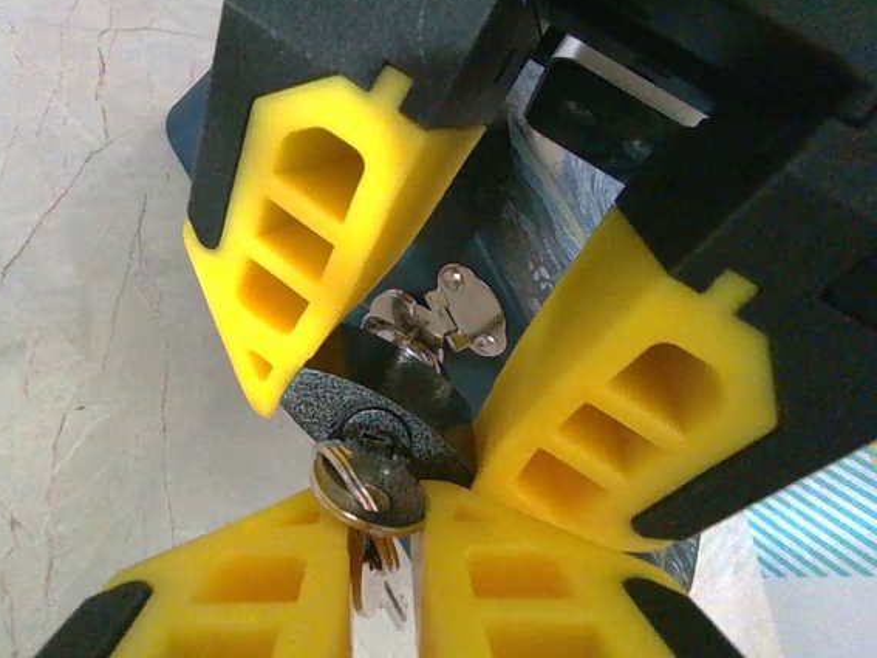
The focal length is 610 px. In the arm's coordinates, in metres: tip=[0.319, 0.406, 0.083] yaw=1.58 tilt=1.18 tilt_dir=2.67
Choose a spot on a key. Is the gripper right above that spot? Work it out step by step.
Key: at (351, 485)
Spot straight below the gripper: (384, 517)
Gap right in the picture ≈ -0.015 m
Gap up in the picture ≈ 0.002 m
Picture right, in the arm's axes = (cos(yaw), sin(yaw)) = (cos(1.58), sin(1.58)) = (-0.009, 1.000)
Picture up, in the arm's axes = (-sin(yaw), cos(yaw)) = (-1.000, -0.009)
Move = gap right × picture right + gap up × picture up = -0.015 × (-0.009, 1.000) + 0.002 × (-1.000, -0.009) = (-0.002, -0.015) m
Goal = tip + move = (0.319, 0.406) + (-0.002, -0.015) = (0.317, 0.391) m
Length of the move = √((-0.002)² + (-0.015)²) = 0.015 m
Lined up (within 0.02 m)? 0.015 < 0.02, so yes
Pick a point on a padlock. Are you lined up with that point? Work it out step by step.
Padlock: at (351, 398)
Spot straight below the gripper: (384, 517)
Gap right in the picture ≈ -0.014 m
Gap up in the picture ≈ 0.014 m
Picture right, in the arm's axes = (cos(yaw), sin(yaw)) = (cos(1.58), sin(1.58)) = (-0.009, 1.000)
Picture up, in the arm's axes = (-sin(yaw), cos(yaw)) = (-1.000, -0.009)
Move = gap right × picture right + gap up × picture up = -0.014 × (-0.009, 1.000) + 0.014 × (-1.000, -0.009) = (-0.014, -0.014) m
Goal = tip + move = (0.319, 0.406) + (-0.014, -0.014) = (0.305, 0.392) m
Length of the move = √((-0.014)² + (-0.014)²) = 0.01980 m
Lined up (within 0.02 m)? 0.01980 < 0.02, so yes
